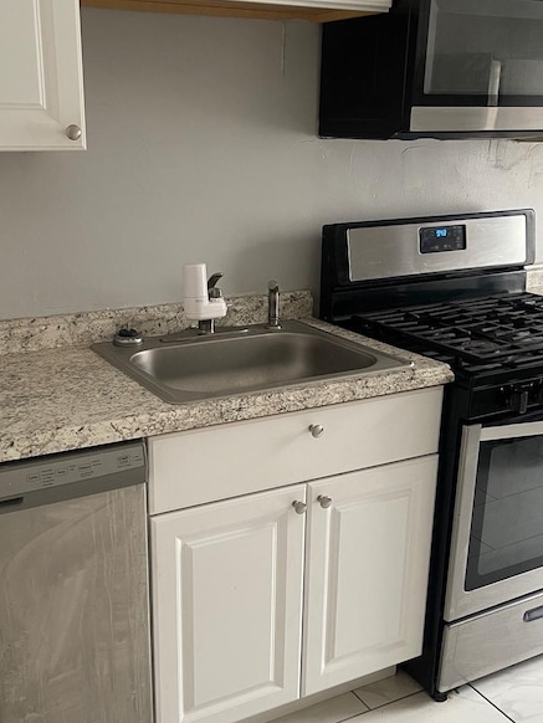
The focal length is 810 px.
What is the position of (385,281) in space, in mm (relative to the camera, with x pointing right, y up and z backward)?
(316, 221, -2295)

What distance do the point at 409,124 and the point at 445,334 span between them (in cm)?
52

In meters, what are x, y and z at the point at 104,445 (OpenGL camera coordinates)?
(-0.31, -0.15, -1.48)

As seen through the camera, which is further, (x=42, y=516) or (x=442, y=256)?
(x=442, y=256)

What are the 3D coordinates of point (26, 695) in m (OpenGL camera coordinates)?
(-0.47, -0.64, -1.52)

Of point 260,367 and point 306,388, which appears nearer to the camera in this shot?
point 306,388

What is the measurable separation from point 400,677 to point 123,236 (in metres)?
1.37

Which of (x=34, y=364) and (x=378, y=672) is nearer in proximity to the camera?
(x=34, y=364)

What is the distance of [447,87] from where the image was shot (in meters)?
1.90

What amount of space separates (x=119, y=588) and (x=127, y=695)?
10.1 inches

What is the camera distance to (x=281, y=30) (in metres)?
2.09

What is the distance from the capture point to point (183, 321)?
82.9 inches

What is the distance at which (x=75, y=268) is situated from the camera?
1.94m

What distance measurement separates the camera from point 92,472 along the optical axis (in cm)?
147

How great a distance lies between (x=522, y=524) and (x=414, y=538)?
29cm

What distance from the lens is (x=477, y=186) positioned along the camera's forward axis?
8.24 feet

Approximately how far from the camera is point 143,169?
1.97m

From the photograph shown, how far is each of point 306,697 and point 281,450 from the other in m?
0.73

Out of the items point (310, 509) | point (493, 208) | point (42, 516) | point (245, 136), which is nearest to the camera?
point (42, 516)

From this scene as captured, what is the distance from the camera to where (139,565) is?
62.0 inches

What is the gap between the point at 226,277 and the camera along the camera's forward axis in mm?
2166

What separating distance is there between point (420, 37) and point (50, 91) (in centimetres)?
83

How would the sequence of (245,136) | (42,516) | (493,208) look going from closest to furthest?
(42,516)
(245,136)
(493,208)
